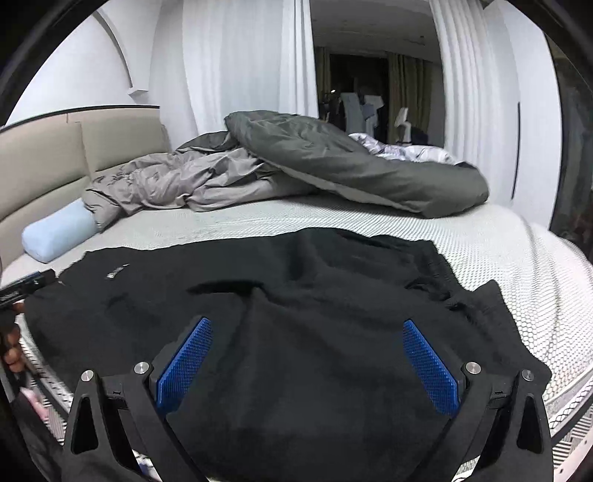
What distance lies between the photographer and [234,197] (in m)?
0.733

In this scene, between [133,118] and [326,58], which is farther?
[326,58]

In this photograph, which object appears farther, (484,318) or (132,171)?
(132,171)

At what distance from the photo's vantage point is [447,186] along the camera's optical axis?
53.6 centimetres

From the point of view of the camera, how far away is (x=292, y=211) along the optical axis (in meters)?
0.637

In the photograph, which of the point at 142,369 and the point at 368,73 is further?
the point at 368,73

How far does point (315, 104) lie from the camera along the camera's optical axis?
149.6cm

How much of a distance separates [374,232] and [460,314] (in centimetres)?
33.2

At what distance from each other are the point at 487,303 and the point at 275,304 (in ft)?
0.719

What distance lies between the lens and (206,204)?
731 millimetres

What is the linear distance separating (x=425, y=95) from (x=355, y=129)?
153.4 centimetres

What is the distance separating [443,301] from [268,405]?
19.6 centimetres

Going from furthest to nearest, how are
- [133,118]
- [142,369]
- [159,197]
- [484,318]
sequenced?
1. [133,118]
2. [159,197]
3. [484,318]
4. [142,369]

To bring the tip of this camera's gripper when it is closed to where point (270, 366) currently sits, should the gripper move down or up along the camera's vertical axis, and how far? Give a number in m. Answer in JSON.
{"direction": "down", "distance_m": 0.052}

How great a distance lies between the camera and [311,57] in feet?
4.176

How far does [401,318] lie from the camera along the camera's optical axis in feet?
0.602

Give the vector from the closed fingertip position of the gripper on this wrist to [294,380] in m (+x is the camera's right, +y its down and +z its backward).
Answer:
(-0.008, 0.058, -0.018)

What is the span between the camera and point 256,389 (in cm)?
14.0

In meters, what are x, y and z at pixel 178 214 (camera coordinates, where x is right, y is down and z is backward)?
(-0.435, -0.128, -0.690)

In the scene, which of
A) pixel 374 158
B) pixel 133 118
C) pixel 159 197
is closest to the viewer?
pixel 374 158

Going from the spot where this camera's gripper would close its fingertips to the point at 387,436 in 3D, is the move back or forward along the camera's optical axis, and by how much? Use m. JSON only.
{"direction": "back", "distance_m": 0.024}

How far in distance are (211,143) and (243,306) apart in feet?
3.417

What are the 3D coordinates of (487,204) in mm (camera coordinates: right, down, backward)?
(713, -181, -650)

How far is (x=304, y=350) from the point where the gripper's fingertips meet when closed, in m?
0.058

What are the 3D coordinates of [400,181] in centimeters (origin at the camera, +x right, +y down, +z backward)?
(24.9, -18.3, -53.3)

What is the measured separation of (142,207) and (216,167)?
1.340ft

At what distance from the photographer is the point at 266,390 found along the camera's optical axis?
0.140m
